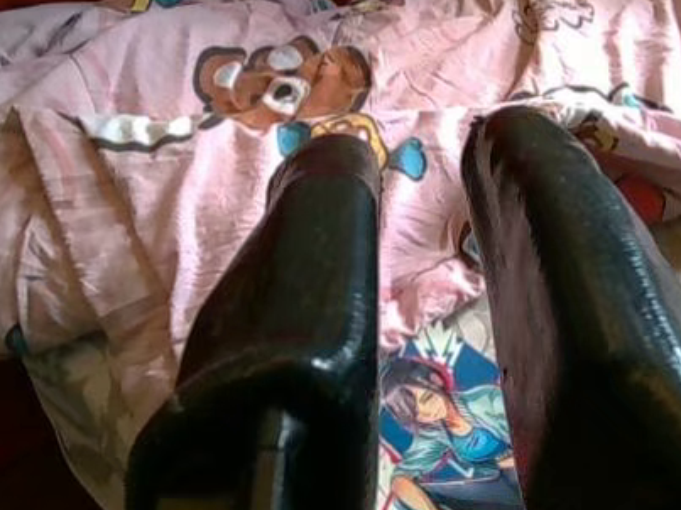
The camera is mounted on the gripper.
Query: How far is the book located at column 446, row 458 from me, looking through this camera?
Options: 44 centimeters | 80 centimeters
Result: 44 centimeters
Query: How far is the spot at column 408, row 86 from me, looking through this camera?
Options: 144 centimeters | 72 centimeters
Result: 72 centimeters
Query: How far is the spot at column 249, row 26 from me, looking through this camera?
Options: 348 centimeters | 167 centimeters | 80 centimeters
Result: 80 centimeters
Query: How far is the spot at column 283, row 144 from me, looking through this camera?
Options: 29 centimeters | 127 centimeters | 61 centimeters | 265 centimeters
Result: 61 centimeters
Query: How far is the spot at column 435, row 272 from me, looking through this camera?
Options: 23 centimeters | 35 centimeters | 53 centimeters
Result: 53 centimeters
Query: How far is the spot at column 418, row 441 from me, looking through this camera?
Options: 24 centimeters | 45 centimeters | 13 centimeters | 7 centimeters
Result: 45 centimeters
